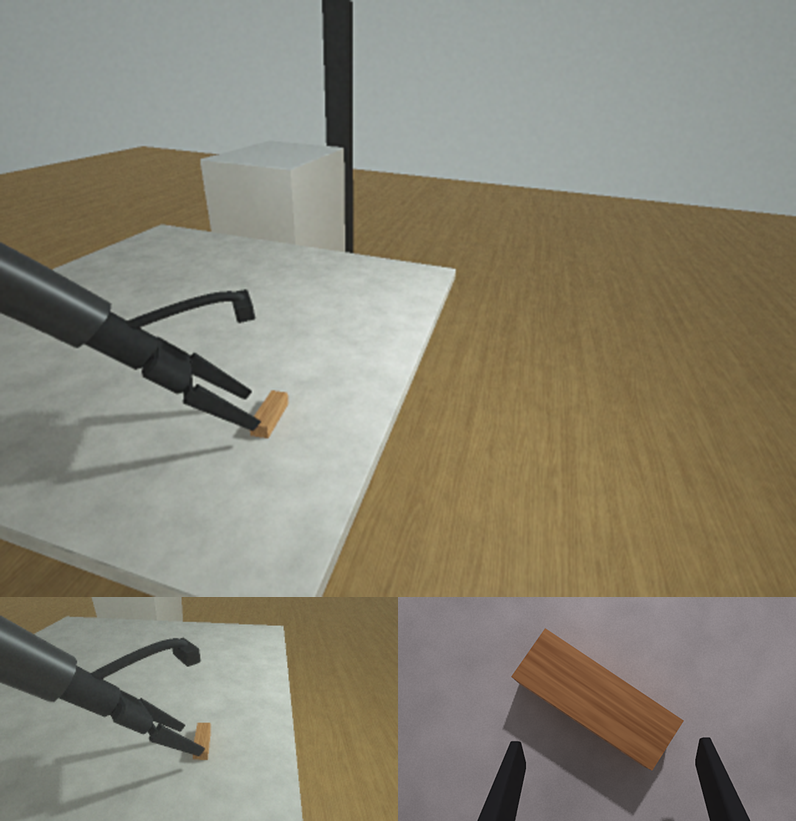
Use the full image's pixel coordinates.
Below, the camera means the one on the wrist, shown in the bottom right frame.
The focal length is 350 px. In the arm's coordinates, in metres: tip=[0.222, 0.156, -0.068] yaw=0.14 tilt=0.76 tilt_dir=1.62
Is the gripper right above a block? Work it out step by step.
Block: pixel (597, 699)
Spot straight below the gripper: (604, 748)
Gap right in the image ~ -0.005 m
Gap up in the image ~ 0.024 m
Image right, in the arm's axes = (cos(yaw), sin(yaw)) = (cos(0.14), sin(0.14)) = (0.990, 0.140)
Image up, in the arm's axes = (-sin(yaw), cos(yaw)) = (-0.140, 0.990)
Move = gap right * image right + gap up * image up = -0.005 * (0.990, 0.140) + 0.024 * (-0.140, 0.990) = (-0.008, 0.023) m
New position = tip + move = (0.222, 0.156) + (-0.008, 0.023) = (0.214, 0.179) m
Length of the move = sqrt((-0.008)**2 + 0.023**2) = 0.024 m
Lined up (within 0.02 m)? 0.024 >= 0.02, so no
